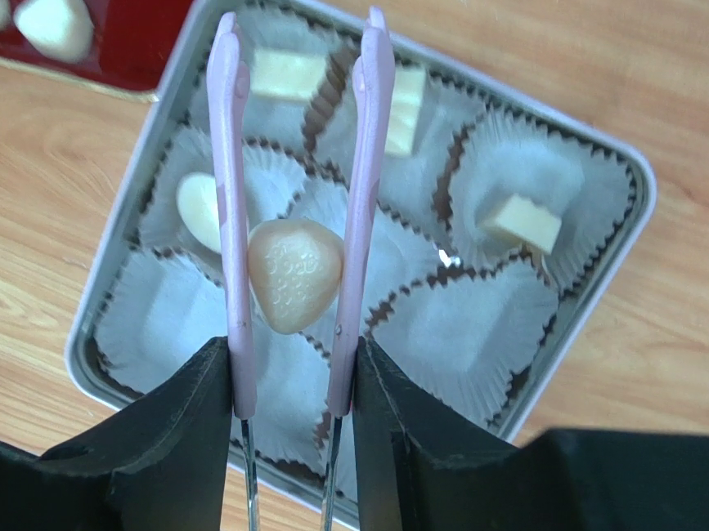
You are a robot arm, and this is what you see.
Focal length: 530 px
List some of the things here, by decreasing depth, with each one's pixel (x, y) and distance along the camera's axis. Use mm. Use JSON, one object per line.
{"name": "white paper liner", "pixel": [160, 312], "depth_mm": 265}
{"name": "white paper liner", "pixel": [293, 377], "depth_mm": 240}
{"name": "white paper liner", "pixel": [281, 122], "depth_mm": 230}
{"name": "white rectangular chocolate", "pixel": [276, 74], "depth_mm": 226}
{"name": "white paper liner", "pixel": [272, 178], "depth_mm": 225}
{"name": "white paper liner", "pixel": [463, 341], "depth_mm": 225}
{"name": "white paper liner", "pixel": [408, 185], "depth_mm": 223}
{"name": "white paper liner", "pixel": [399, 256], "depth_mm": 221}
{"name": "white rectangular chocolate", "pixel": [517, 220], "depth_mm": 214}
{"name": "white paper liner", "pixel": [507, 154], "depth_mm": 213}
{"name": "gray plastic tray", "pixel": [189, 56], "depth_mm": 210}
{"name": "white rectangular chocolate", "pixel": [407, 99], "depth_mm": 205}

